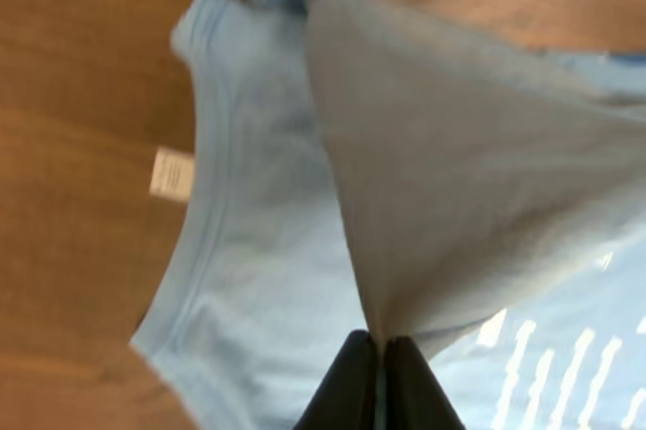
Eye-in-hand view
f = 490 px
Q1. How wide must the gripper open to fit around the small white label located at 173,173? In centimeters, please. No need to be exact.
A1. about 2 cm

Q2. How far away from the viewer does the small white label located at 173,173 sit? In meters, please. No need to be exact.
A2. about 0.28 m

